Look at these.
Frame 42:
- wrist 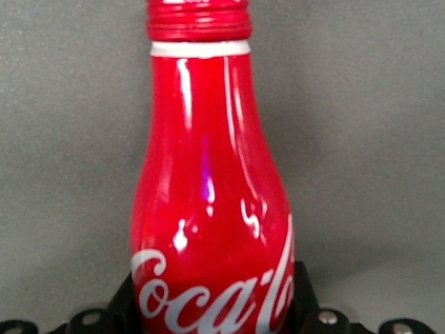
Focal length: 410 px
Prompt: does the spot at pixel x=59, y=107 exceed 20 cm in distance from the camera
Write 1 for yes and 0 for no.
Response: 0

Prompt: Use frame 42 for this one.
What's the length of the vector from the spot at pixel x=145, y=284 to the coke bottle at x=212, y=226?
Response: 2.7 cm

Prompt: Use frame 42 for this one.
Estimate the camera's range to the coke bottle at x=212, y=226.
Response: 10.8 cm

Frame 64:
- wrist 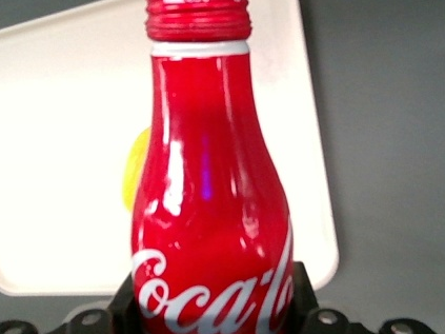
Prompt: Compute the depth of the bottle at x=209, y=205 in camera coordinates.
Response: 10.9 cm

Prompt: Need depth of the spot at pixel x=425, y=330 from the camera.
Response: 9.9 cm

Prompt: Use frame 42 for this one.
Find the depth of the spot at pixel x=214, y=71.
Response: 10.5 cm

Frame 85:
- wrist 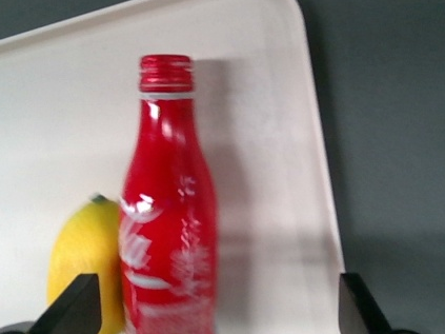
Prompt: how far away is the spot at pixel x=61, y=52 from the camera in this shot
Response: 26.8 cm

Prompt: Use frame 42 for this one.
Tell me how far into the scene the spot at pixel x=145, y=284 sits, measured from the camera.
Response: 11.7 cm

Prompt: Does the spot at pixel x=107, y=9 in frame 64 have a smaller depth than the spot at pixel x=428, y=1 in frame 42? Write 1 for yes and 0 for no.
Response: 0

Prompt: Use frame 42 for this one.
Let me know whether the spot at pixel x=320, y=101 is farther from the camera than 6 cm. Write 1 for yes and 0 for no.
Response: 1

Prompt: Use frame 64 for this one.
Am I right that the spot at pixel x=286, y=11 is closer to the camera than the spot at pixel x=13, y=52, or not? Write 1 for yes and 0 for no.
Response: 1

